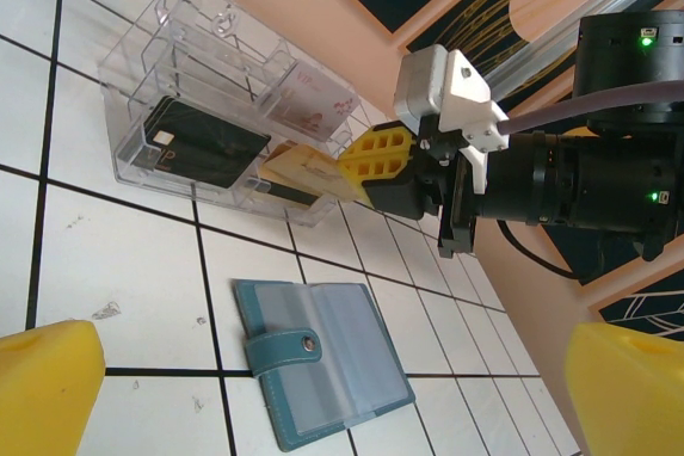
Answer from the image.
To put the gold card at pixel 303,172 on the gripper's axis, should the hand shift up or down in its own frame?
down
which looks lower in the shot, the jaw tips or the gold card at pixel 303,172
the jaw tips
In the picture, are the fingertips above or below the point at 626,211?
below
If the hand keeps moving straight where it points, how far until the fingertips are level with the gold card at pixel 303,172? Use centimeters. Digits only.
25.5
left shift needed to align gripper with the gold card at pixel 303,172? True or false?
true
